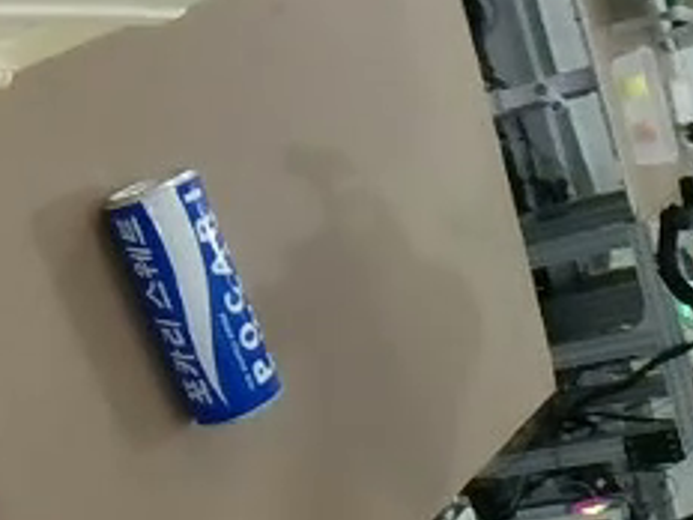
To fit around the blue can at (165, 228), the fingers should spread 5.1 centimetres.
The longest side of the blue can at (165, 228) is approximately 13.3 centimetres.
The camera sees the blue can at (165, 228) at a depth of 53.7 centimetres.
